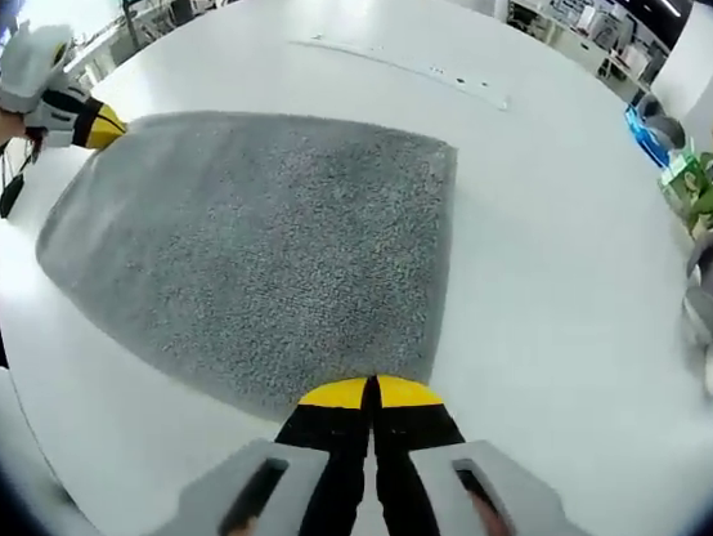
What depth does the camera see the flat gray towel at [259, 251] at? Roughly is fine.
13 centimeters.
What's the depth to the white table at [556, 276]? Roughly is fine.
15 centimeters.
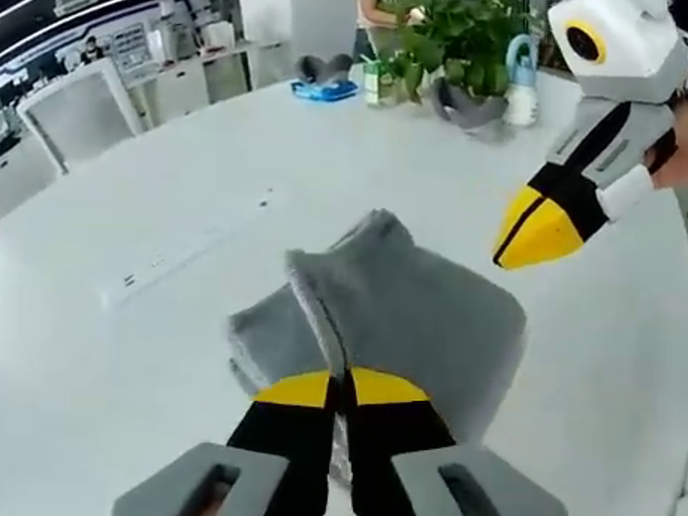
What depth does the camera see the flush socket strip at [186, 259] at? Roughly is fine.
33 centimeters.
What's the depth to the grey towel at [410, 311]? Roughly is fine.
23 centimeters.
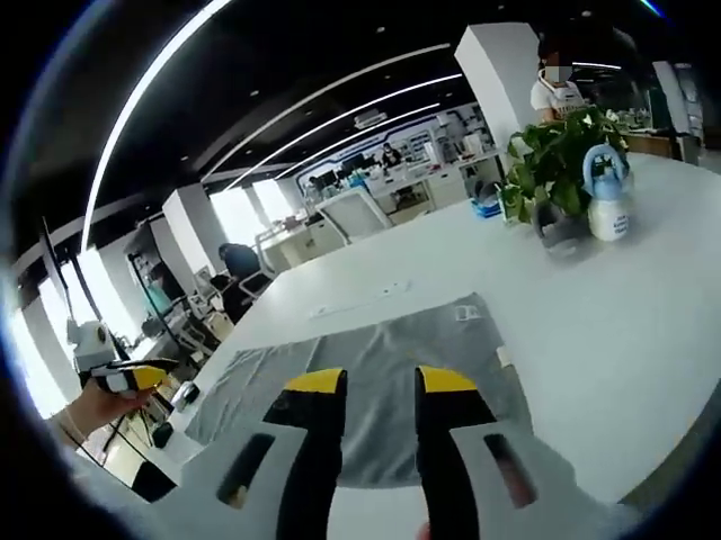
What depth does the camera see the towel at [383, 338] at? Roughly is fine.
44 centimeters.
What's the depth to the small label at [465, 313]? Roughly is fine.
41 centimeters.
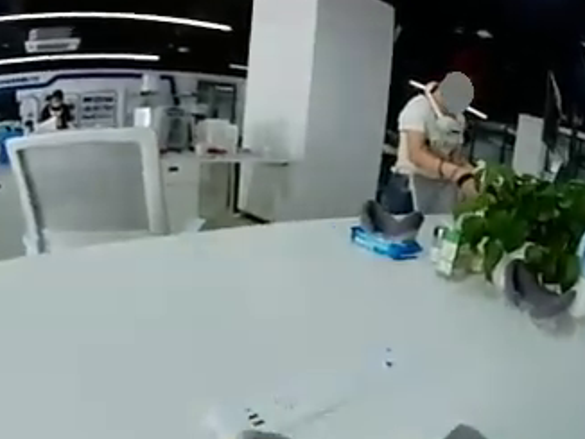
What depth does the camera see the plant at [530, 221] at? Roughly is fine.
69 centimeters.
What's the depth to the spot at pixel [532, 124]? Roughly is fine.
566 centimeters.
